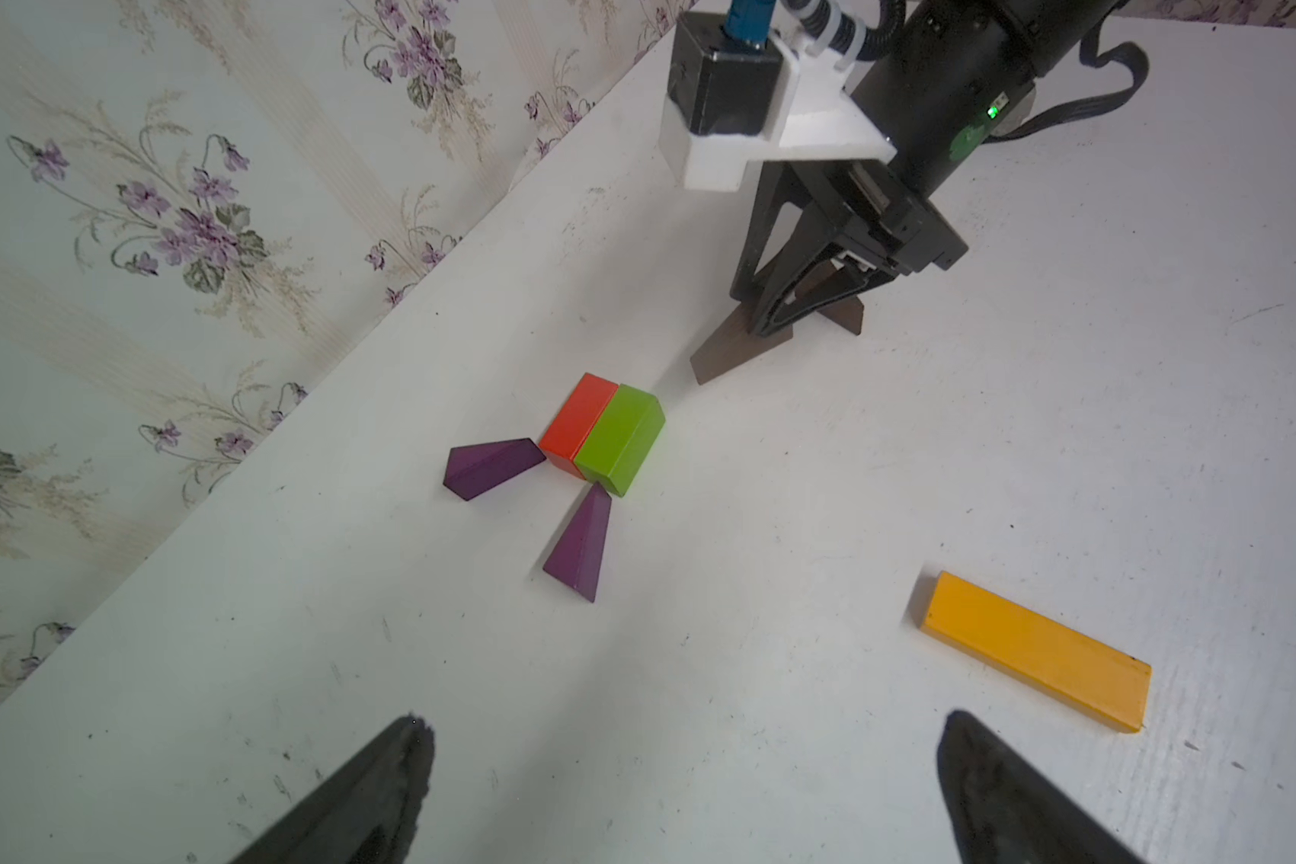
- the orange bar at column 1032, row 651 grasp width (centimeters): 3.1
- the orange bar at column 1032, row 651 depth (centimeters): 24.1
